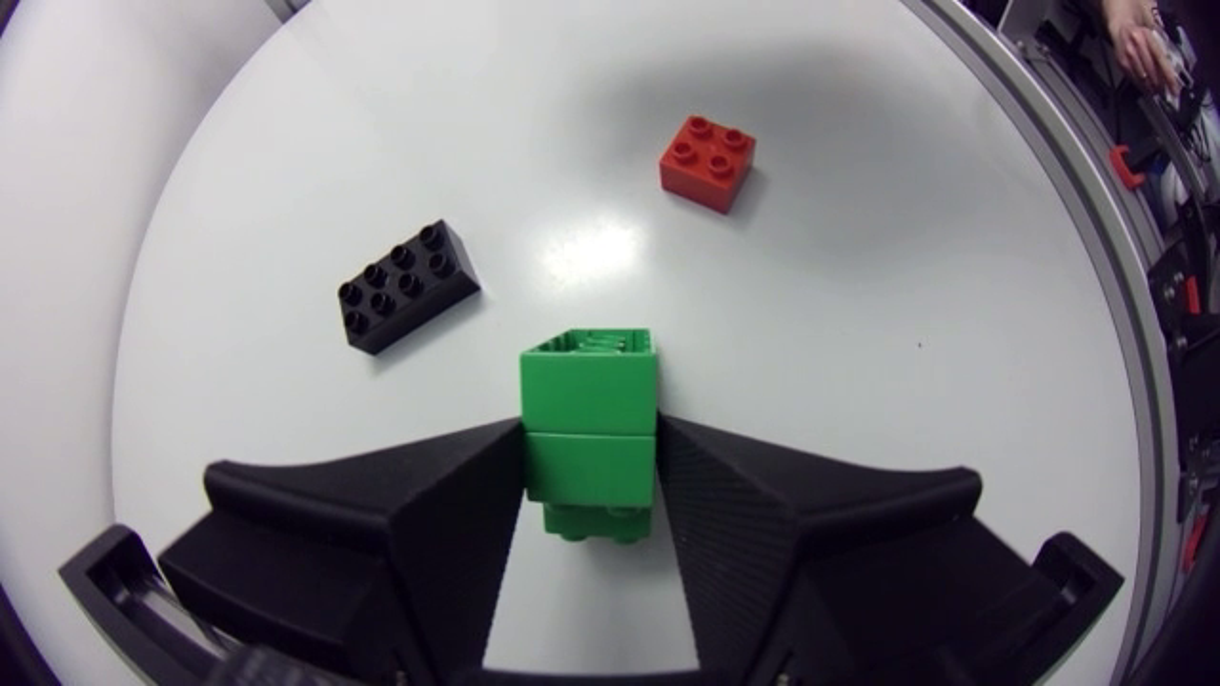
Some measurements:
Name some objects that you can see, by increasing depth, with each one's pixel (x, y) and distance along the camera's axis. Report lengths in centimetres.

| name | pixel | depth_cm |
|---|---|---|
| red toy brick | [708, 162] | 15.9 |
| black toy brick | [429, 273] | 17.3 |

